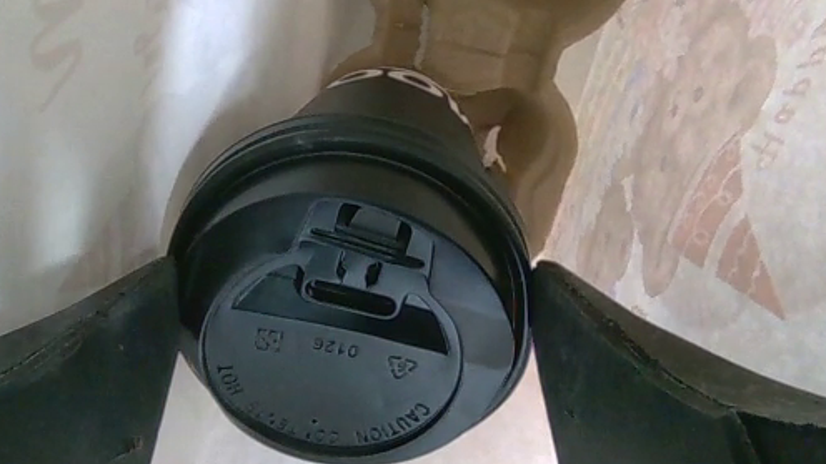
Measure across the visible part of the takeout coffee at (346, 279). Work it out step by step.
Physical size ≈ 8.0 cm
Edges: (267, 128), (435, 447)
Apparent size = sqrt((435 - 267)^2 + (447 - 128)^2) = 361 px
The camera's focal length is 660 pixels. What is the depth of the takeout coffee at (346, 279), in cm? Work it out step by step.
Depth = focal length * physical size / apparent size = 660 * 8.0 / 361 = 14.6 cm
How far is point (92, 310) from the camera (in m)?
0.109
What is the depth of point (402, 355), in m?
0.138
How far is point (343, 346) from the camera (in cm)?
13.8
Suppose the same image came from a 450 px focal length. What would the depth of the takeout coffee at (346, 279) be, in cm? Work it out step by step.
Depth = focal length * physical size / apparent size = 450 * 8.0 / 361 = 10.0 cm
